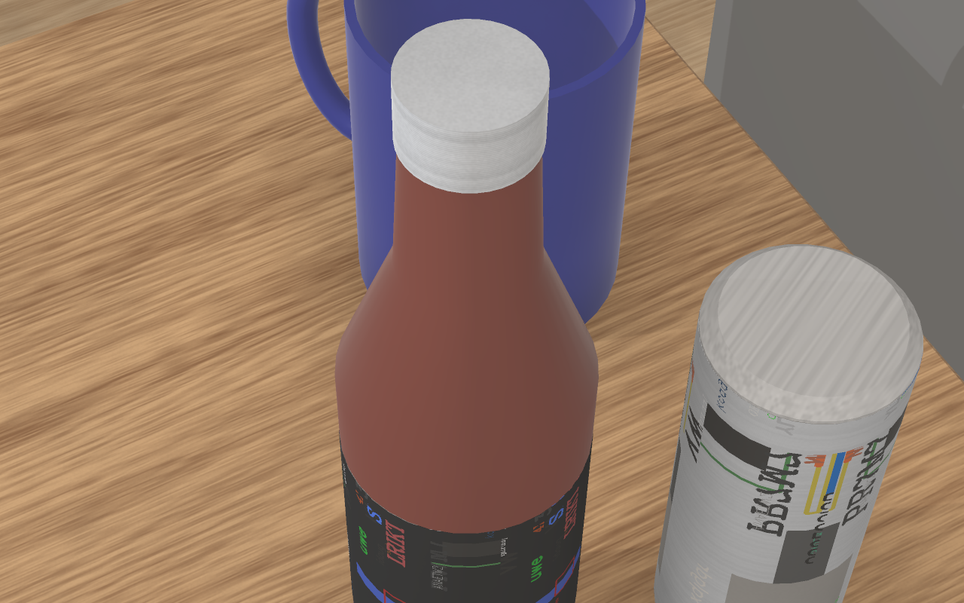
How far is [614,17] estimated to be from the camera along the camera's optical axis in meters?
0.567

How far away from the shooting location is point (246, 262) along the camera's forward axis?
0.624m

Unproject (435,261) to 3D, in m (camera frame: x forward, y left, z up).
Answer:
(0.376, 0.009, 0.008)

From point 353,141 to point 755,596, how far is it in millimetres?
185

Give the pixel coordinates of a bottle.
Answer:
(467, 346)

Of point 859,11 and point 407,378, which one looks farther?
point 859,11

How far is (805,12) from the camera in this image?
0.832 m

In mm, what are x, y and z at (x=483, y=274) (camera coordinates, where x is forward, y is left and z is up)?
(377, 0, 5)

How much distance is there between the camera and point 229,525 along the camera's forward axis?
1.840ft

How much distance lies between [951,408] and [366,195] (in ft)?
0.640

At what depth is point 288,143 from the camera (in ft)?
2.157

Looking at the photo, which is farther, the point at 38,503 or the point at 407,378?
the point at 38,503

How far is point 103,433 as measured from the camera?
0.581m

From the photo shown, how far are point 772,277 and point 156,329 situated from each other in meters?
0.235

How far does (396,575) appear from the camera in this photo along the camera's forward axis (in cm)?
45.1

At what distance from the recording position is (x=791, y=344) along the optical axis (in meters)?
0.437

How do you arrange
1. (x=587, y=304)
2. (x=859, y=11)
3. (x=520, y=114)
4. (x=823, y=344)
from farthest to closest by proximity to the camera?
1. (x=859, y=11)
2. (x=587, y=304)
3. (x=823, y=344)
4. (x=520, y=114)

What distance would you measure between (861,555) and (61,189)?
29.3 cm
